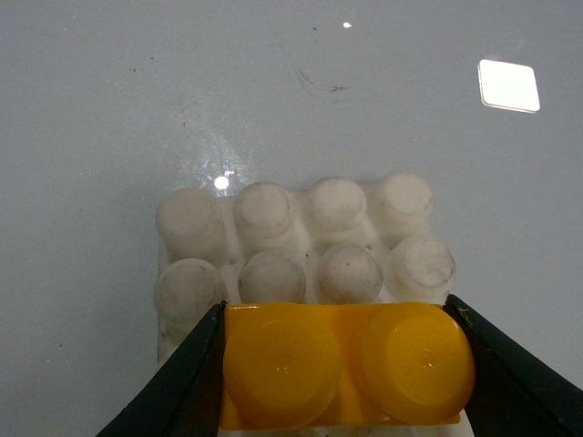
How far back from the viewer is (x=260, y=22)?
9.09 inches

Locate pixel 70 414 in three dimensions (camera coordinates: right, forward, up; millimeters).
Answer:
(-81, 133, -70)

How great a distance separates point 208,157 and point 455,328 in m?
0.14

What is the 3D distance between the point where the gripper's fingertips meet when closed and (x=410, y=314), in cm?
2.8

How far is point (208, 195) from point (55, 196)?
8.4 cm

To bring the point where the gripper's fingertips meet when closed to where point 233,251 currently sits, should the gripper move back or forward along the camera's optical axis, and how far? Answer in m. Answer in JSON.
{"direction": "forward", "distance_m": 0.040}

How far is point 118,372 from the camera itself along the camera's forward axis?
13.9 centimetres

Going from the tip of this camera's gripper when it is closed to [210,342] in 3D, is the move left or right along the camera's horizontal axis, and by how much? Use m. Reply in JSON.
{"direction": "left", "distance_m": 0.027}

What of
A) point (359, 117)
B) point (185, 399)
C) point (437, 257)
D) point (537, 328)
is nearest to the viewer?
point (185, 399)

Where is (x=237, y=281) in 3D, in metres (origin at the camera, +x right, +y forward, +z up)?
(-0.021, 0.138, -0.022)

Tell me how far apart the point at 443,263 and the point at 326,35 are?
0.545 feet

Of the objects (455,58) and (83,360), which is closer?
(83,360)

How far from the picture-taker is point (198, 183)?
6.96 inches

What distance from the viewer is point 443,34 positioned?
0.24 m

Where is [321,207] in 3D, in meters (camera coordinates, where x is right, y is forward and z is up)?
(0.012, 0.142, 0.006)

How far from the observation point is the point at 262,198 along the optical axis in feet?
0.47

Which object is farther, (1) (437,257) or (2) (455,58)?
(2) (455,58)

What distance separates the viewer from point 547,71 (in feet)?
0.76

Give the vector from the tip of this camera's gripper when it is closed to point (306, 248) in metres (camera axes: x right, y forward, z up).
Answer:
(-0.003, 0.043, 0.012)

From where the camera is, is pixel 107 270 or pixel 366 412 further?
pixel 107 270

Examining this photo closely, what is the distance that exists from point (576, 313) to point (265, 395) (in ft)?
0.54

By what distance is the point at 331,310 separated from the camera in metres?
0.09

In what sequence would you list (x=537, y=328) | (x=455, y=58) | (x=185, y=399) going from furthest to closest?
(x=455, y=58) → (x=537, y=328) → (x=185, y=399)

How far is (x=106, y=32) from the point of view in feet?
0.71

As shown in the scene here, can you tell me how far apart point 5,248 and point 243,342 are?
142 millimetres

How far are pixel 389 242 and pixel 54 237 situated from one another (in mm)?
146

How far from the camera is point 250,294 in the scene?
0.13 metres
